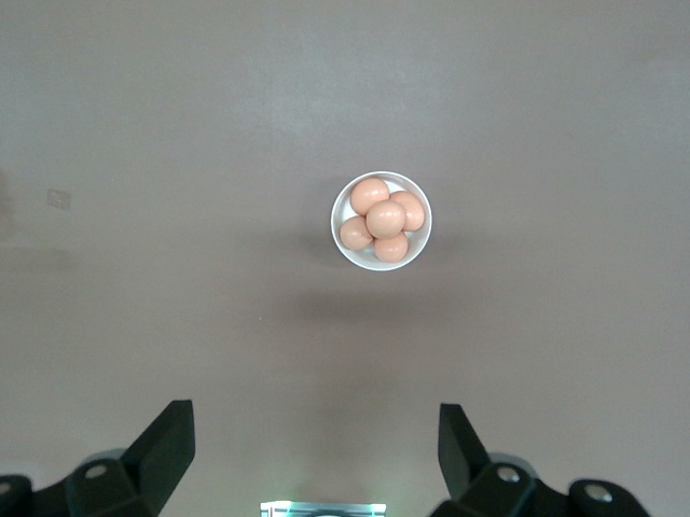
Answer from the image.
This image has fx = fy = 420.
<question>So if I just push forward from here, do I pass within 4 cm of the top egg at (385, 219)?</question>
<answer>nope</answer>
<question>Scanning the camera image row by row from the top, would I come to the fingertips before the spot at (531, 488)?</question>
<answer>Yep.</answer>
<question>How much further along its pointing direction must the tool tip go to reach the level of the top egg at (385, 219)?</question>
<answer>Still 12.7 in.</answer>
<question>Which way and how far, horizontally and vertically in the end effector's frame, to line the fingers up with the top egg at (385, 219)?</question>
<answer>It's 2.2 in to the right and 2.7 in up in the gripper's frame.</answer>
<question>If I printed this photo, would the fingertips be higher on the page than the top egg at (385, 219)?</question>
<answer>Nope.</answer>
